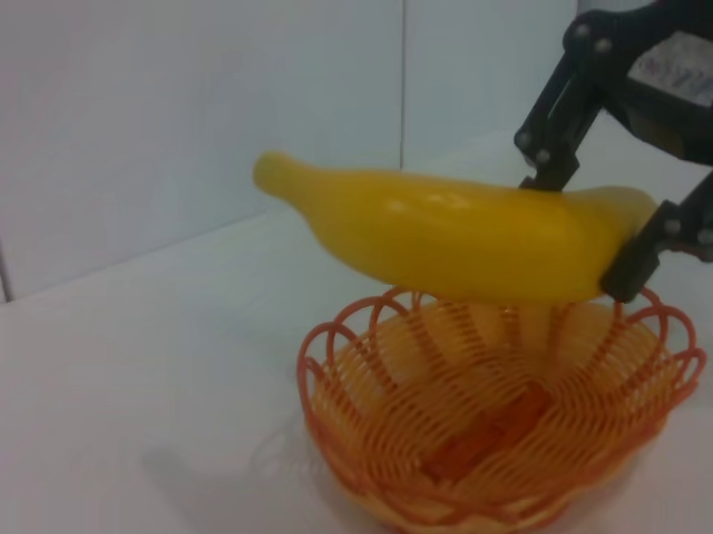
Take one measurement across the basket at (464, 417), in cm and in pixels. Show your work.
True size ≈ 12.8 cm
Opposite edges: (303, 410), (667, 413)
Size in pixels = √((667 - 303)² + (413 - 410)²) = 364 px
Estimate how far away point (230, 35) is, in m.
0.483
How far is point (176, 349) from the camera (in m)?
0.362
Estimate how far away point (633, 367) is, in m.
0.295
